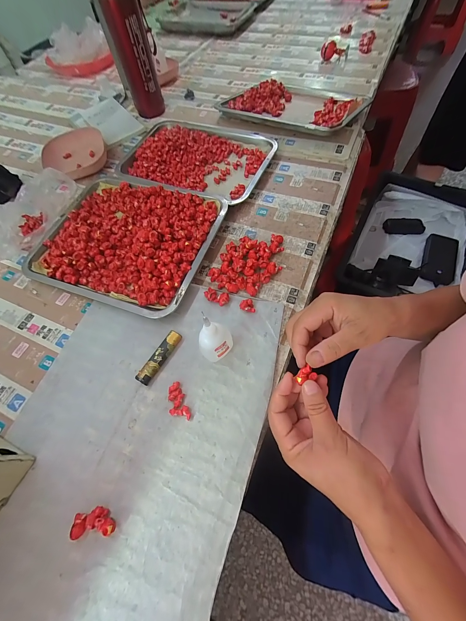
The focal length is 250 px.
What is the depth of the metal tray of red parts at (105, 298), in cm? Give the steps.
Edge pixels: (22, 270), (226, 203)
Actual span ≈ 37.8 cm
Apparent span = √((226 − 22)² + (270 − 203)²) = 215 px
Distance = focal length × actual span / apparent span = 250 × 37.8 / 215 = 44.0 cm
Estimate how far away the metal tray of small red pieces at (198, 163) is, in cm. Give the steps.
Edge pixels: (140, 140), (262, 175)
Actual span ≈ 27.2 cm
Apparent span = √((262 − 140)² + (175 − 140)²) = 127 px
Distance = focal length × actual span / apparent span = 250 × 27.2 / 127 = 53.5 cm
